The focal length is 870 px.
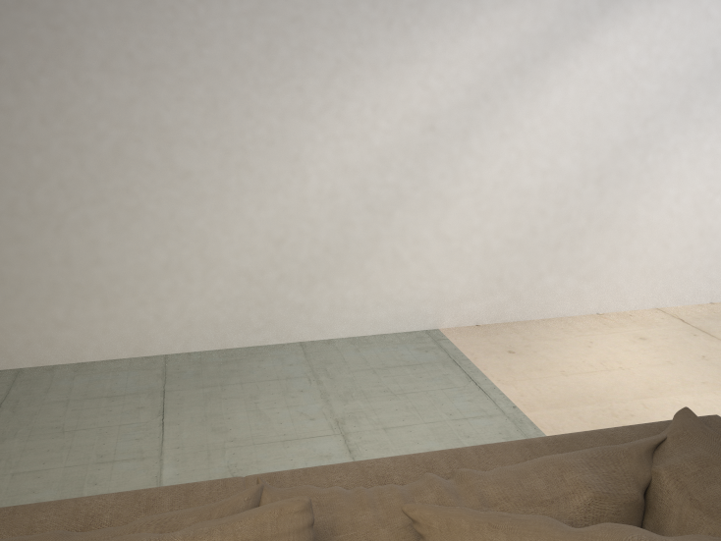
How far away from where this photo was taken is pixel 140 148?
144 inches

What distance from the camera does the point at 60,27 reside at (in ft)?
11.5

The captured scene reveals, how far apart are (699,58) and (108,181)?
2816 mm

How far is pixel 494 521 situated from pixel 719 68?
3700 millimetres

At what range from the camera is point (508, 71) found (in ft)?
12.8

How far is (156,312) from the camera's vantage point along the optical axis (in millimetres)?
3835

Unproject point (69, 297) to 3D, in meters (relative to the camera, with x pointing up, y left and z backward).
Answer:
(-0.11, 1.22, -3.75)

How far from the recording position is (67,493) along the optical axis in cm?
266

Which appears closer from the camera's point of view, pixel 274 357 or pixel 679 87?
pixel 274 357

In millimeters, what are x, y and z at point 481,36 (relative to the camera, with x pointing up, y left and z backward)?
(1061, -550, -3850)

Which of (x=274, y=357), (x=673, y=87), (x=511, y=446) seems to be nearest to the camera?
(x=511, y=446)

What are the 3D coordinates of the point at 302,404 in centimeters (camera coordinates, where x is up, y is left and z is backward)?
(-49, 21, -327)

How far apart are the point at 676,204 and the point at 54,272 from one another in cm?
291

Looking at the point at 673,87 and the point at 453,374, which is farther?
the point at 673,87

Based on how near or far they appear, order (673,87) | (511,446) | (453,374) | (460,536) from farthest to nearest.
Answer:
1. (673,87)
2. (453,374)
3. (511,446)
4. (460,536)

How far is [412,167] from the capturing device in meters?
3.92

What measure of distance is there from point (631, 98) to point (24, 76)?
271cm

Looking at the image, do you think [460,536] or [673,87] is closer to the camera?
[460,536]

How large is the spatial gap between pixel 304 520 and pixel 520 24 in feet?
10.7

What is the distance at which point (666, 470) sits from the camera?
1.22m

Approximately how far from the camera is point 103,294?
12.4ft

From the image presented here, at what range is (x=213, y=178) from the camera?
3755 mm

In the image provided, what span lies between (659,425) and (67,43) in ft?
9.61
